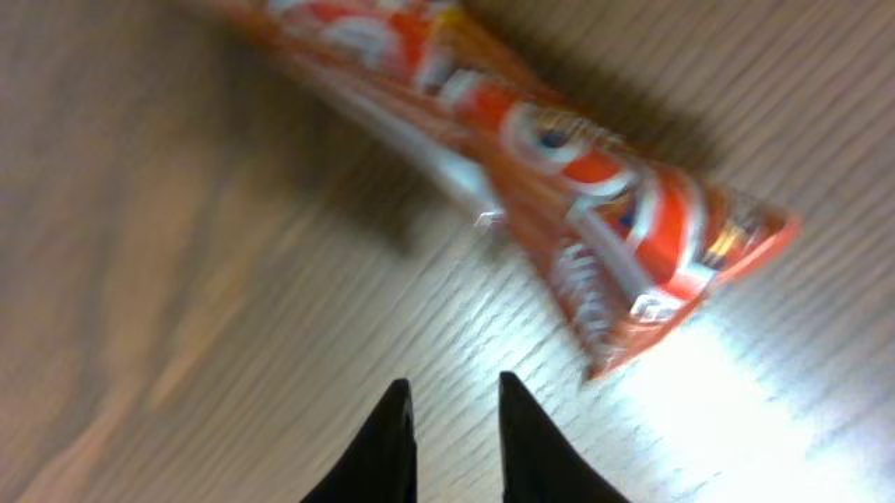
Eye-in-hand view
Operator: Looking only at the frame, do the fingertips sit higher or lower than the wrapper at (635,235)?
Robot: Lower.
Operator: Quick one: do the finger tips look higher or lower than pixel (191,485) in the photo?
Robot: Higher.
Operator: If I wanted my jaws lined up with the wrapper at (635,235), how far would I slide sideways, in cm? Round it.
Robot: Right: 4 cm.
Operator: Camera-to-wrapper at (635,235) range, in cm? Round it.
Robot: 9 cm.
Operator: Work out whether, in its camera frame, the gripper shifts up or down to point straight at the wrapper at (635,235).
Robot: Up.
